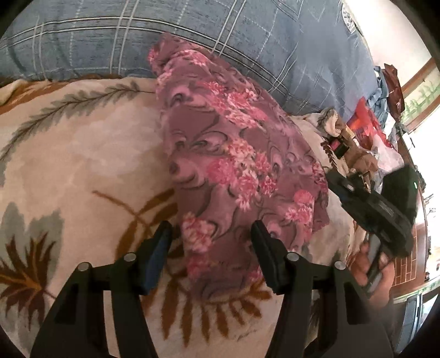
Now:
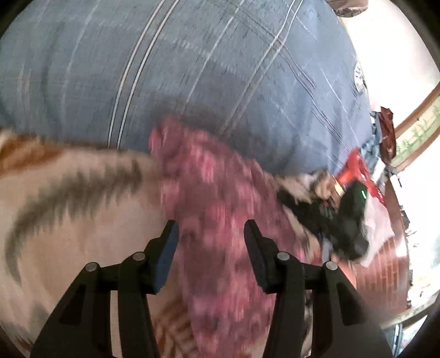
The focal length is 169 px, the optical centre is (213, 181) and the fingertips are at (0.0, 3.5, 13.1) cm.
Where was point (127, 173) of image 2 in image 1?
[126, 87]
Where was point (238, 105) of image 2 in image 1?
[225, 27]
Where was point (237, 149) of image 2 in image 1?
[232, 65]
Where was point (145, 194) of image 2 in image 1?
[142, 99]
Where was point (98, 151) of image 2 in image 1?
[100, 79]
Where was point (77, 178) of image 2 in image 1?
[79, 93]
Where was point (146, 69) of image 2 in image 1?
[141, 3]
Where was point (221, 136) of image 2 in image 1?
[214, 55]
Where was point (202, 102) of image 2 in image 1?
[191, 24]
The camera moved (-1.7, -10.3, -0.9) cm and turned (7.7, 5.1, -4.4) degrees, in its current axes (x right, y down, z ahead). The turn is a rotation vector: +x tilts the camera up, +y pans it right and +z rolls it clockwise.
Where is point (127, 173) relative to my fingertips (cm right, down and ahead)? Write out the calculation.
Same point in image 1: (126, 87)
Lens distortion: too large to triangulate
Estimated depth ≈ 19.8 cm
Right of the camera ≈ -11.1 cm
Down from the camera ≈ -1.0 cm
Offset = (right, down, depth) − fingertips = (-11.1, -1.0, 19.8) − (0.0, 3.5, 13.1) = (-11.1, -4.5, 6.7) cm
Would the fingertips close on that exact spot? no
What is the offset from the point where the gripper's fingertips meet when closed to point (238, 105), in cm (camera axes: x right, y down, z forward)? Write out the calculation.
Same point in image 1: (225, 27)
Lens distortion: too large to triangulate
Estimated depth ≈ 21.5 cm
Right of the camera ≈ 3.5 cm
Down from the camera ≈ -10.5 cm
Offset = (right, down, depth) − fingertips = (3.5, -10.5, 21.5) − (0.0, 3.5, 13.1) = (3.5, -14.0, 8.4) cm
Would the fingertips close on that exact spot? no
